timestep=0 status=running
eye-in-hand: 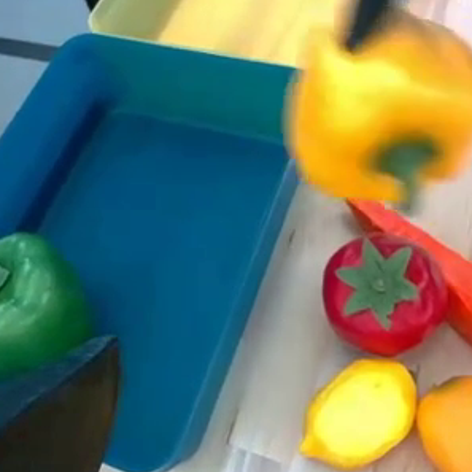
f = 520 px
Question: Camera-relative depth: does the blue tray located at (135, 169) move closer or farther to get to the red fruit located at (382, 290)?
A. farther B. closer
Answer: B. closer

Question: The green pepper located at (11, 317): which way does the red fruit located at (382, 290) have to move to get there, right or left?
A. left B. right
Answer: A. left

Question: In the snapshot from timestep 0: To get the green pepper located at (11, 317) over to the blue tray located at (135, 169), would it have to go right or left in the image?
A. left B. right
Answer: B. right

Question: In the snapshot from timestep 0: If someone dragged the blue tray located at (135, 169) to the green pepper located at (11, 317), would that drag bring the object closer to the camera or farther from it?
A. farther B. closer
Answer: B. closer

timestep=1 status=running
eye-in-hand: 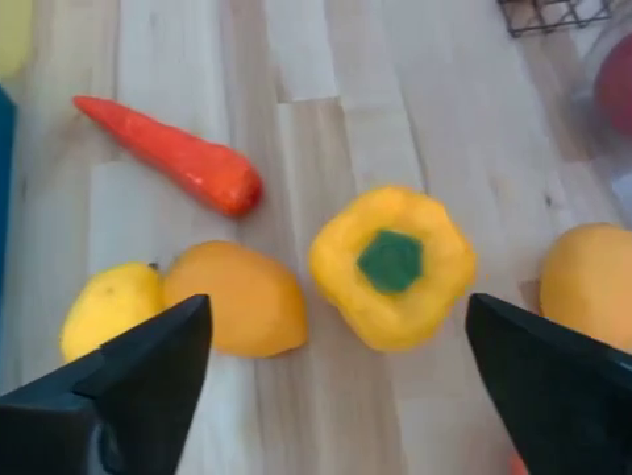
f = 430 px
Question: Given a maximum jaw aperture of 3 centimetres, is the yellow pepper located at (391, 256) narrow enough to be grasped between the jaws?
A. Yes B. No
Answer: B. No

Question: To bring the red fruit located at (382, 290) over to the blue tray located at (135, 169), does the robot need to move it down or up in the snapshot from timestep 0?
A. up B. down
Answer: A. up

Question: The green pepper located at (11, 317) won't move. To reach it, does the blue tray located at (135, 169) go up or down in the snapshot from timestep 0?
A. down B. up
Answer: A. down

